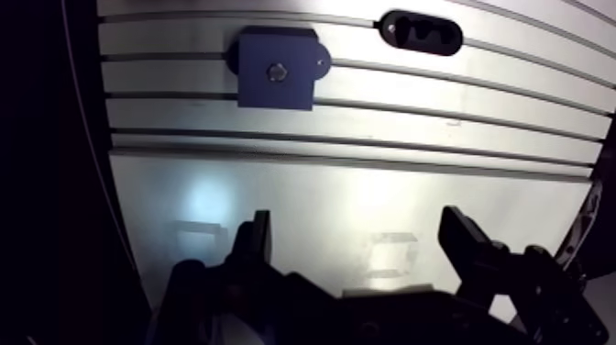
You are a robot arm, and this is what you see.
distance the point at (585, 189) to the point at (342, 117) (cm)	47.7
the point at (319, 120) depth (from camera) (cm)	42.9
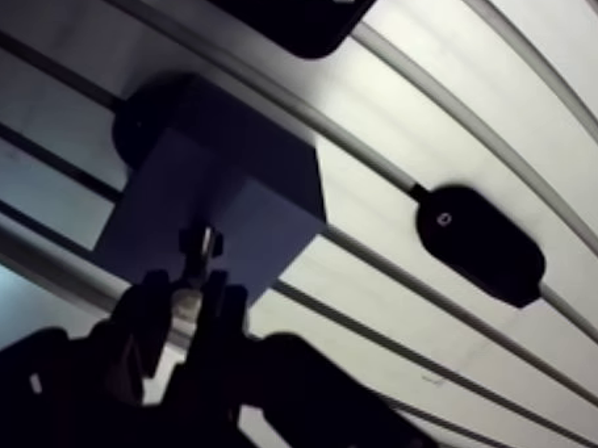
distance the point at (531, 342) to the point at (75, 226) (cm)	33.4
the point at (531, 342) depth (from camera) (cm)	35.2
